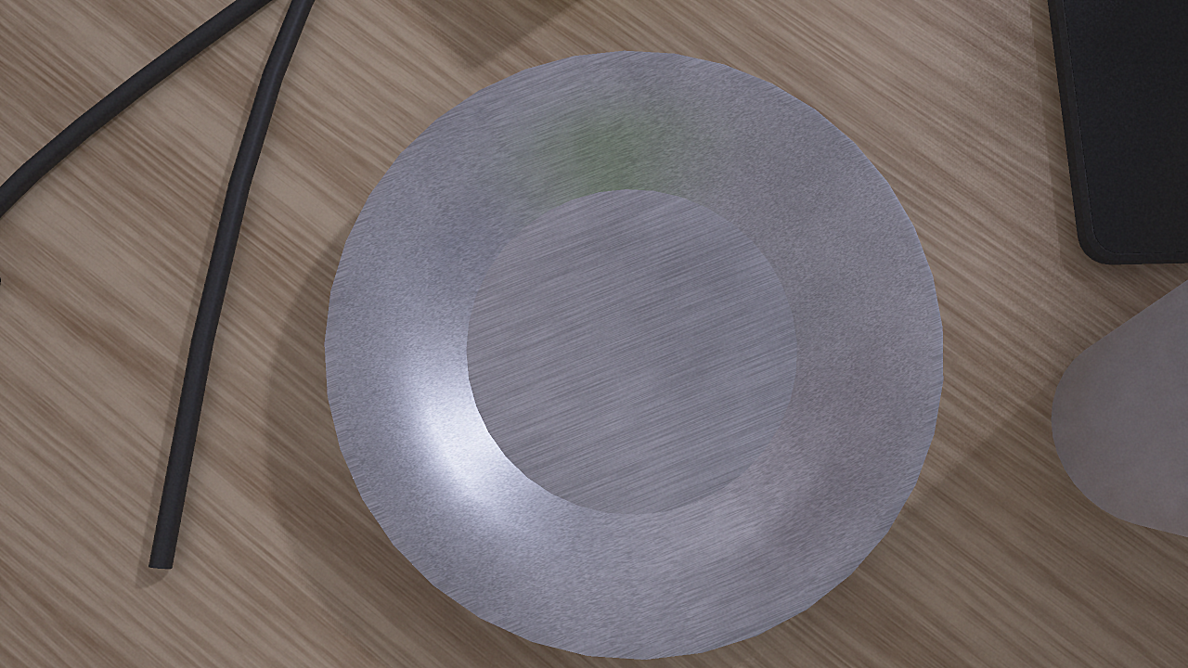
Seen from the camera, the plate at 634,354 lies at a depth of 30cm.
The distance from the camera to the surface at 745,434 is 30cm.
From the lens, the surface at 600,610 is about 27cm away.
From the viewpoint of this photo, the surface at 479,663 is 29cm away.
The surface at 699,414 is at a depth of 30cm.
As the crow flies, the plate at 634,354 to the surface at 363,351 is 8cm.
The 3D distance between the surface at 1068,32 and the surface at 479,663 comes to 28cm.
